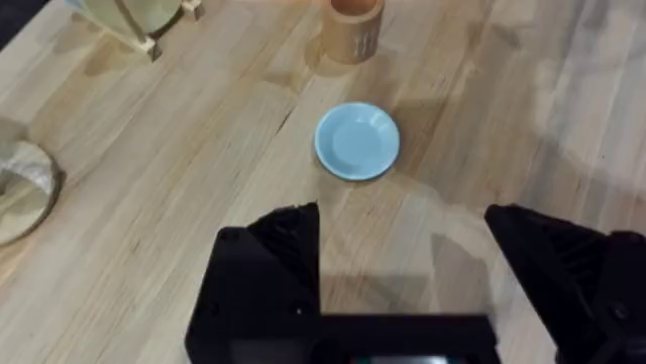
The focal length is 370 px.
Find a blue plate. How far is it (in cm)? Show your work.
Location: (356, 141)
Opposite edges: (314, 141), (399, 141)
Span in the image = 399 - 314 = 85 px
True span ≈ 7.9 cm
Depth = focal length * true span / span in the image = 370 * 7.9 / 85 = 34.4 cm
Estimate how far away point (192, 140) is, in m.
0.355
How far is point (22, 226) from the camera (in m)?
0.318
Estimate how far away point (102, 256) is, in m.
0.317
